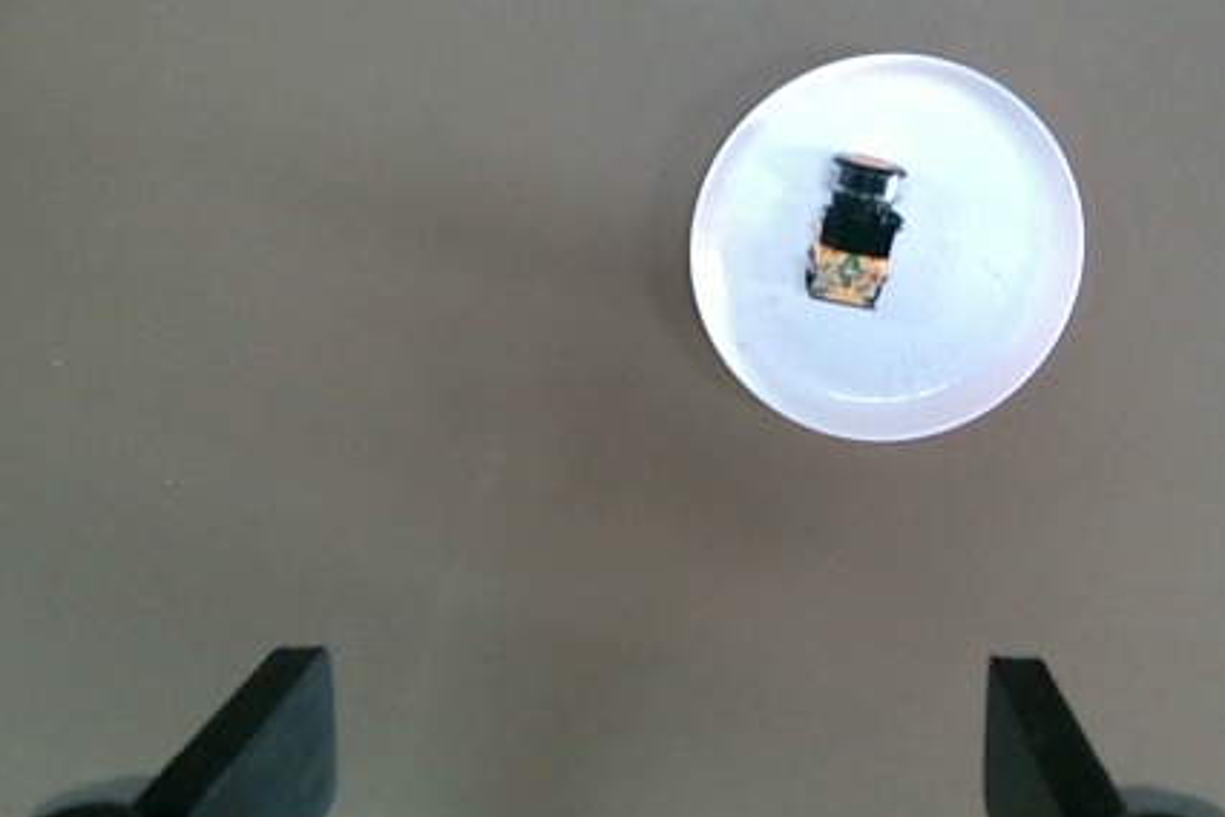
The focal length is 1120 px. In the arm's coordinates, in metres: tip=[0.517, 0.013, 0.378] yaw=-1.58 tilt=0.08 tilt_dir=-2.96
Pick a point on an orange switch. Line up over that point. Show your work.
Orange switch: pixel (852, 240)
Spot straight below the gripper: (699, 251)
Offset right in the picture ≈ 0.070 m
Offset up in the picture ≈ 0.007 m
Picture right, in the arm's axes = (cos(yaw), sin(yaw)) = (cos(-1.58), sin(-1.58)) = (-0.009, -1.000)
Picture up, in the arm's axes = (-sin(yaw), cos(yaw)) = (1.000, -0.009)
Move = offset right × picture right + offset up × picture up = 0.070 × (-0.009, -1.000) + 0.007 × (1.000, -0.009) = (0.006, -0.070) m
Target = tip + move = (0.517, 0.013) + (0.006, -0.070) = (0.523, -0.057) m
Distance to move = √(0.006² + (-0.070)²) = 0.070 m
Lined up before the move (within 0.02 m)? 0.070 ≥ 0.02, so no
